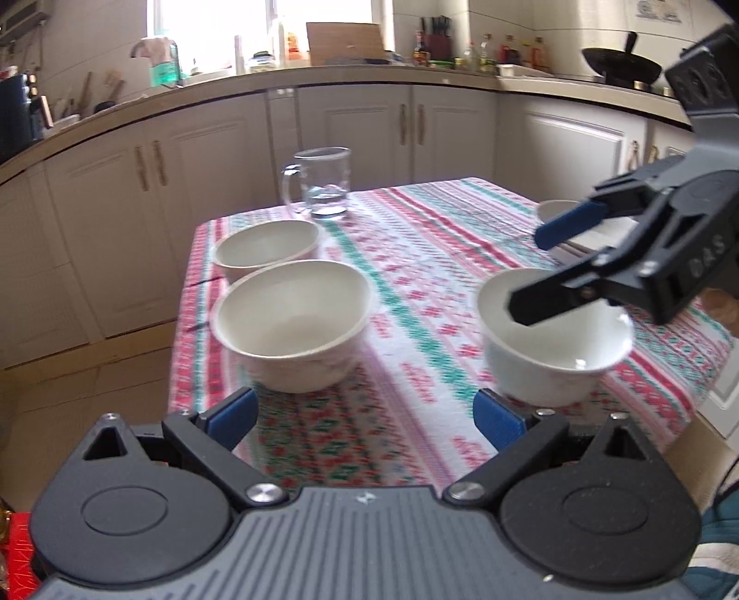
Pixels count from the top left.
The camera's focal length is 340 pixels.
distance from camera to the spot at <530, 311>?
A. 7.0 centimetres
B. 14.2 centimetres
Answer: B.
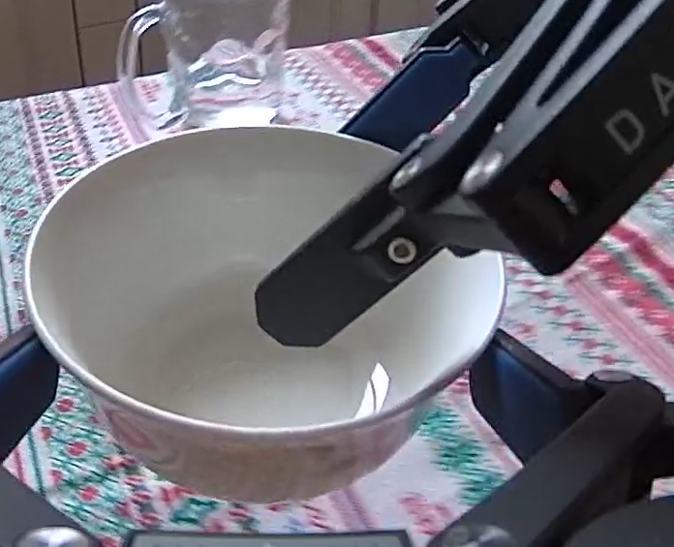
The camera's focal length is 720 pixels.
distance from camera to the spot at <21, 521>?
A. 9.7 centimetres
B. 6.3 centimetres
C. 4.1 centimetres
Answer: B.
